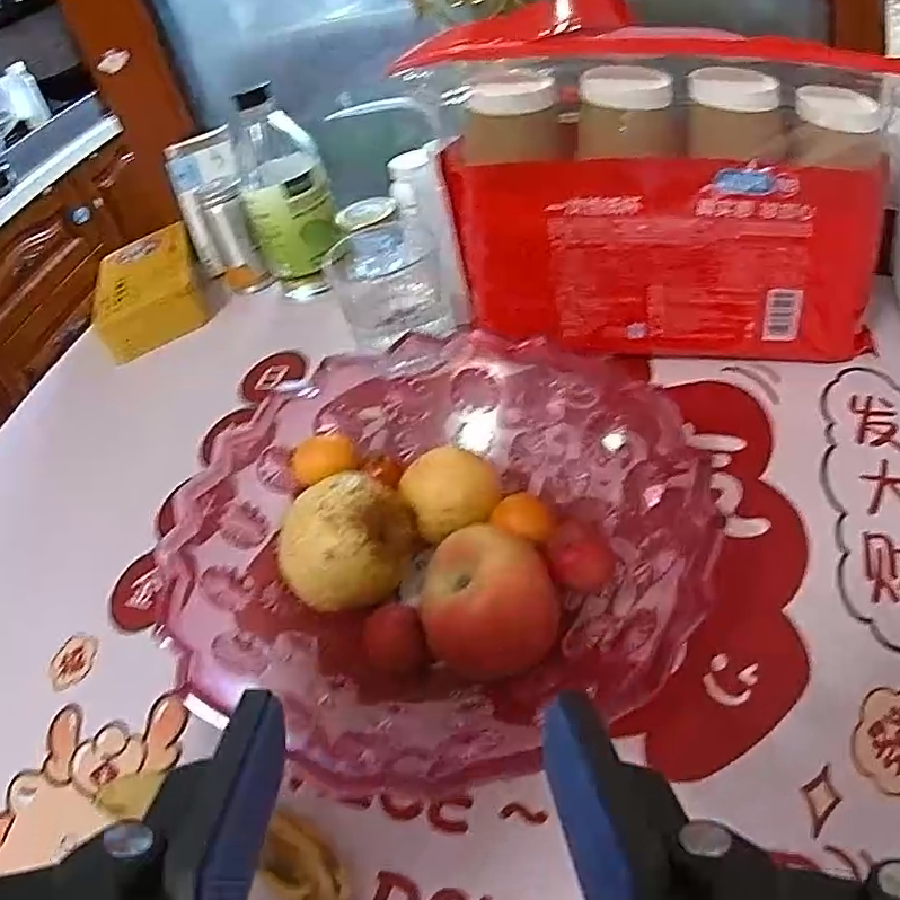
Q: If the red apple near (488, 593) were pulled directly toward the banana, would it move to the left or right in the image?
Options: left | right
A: left
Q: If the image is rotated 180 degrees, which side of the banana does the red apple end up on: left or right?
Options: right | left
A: left
